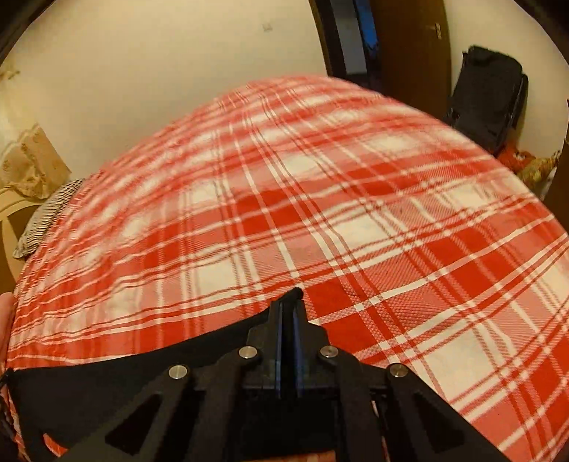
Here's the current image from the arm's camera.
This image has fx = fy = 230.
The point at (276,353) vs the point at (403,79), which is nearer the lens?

The point at (276,353)

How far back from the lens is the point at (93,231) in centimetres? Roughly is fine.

46 centimetres

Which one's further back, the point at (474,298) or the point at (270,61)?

The point at (270,61)

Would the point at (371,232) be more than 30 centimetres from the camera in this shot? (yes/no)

No

